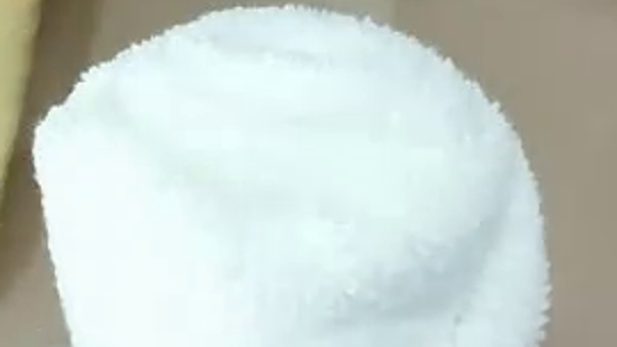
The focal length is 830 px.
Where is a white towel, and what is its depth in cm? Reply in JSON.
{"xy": [293, 211], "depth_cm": 8.9}
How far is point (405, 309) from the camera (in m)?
0.09
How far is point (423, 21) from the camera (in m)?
0.23
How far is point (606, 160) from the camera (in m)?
0.22
